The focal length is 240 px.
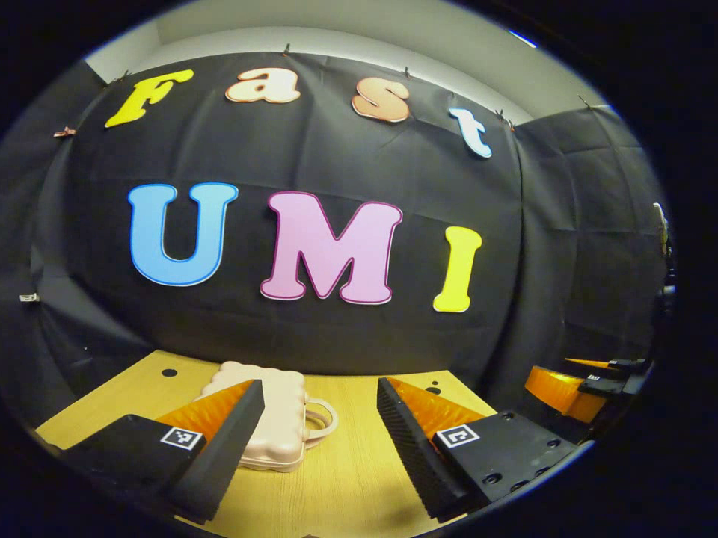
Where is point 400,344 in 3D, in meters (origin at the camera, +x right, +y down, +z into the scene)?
(0.136, 0.264, 0.704)

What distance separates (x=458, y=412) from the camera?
8.6 cm

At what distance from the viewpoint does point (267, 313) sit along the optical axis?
59.1cm

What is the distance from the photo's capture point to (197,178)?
49.2 cm

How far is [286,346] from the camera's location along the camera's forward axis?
0.638m

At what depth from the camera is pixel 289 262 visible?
57.6 cm

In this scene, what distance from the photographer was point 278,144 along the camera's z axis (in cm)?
54.5

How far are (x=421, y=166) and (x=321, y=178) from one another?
305 mm

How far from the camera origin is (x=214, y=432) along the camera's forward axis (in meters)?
0.062

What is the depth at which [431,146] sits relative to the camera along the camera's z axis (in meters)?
0.648

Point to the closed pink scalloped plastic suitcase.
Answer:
[281,426]

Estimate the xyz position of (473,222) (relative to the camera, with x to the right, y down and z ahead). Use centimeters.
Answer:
(37.3, -16.9, 70.1)

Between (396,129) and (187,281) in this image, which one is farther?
(396,129)

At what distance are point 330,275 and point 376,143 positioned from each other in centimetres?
45.3

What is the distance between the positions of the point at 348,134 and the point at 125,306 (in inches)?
36.37

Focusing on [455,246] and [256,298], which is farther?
[455,246]

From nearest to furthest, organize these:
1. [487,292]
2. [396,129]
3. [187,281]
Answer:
[187,281]
[396,129]
[487,292]

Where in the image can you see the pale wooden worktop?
[349, 477]

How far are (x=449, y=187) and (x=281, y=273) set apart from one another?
1.887 feet
